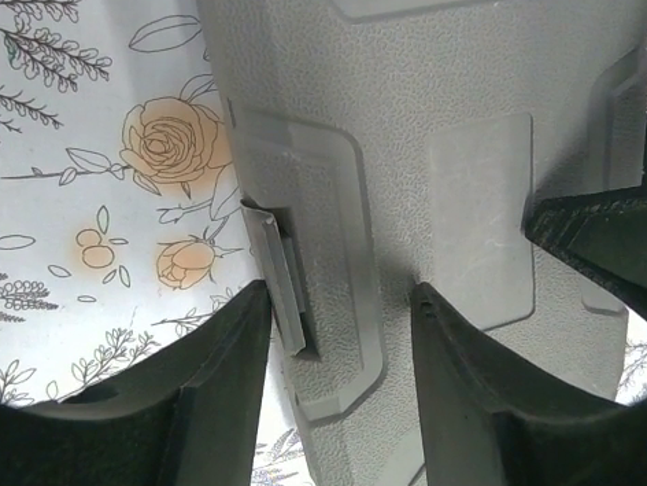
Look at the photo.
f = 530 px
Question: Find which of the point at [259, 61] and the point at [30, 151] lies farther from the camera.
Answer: point at [30, 151]

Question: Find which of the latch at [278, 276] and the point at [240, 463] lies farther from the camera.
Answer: latch at [278, 276]

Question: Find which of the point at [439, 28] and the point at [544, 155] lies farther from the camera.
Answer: point at [544, 155]

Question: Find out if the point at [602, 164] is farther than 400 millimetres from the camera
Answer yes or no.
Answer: No

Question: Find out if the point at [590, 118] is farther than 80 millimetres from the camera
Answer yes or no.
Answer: Yes

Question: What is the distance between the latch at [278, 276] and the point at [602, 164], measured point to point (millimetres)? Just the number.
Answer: 97

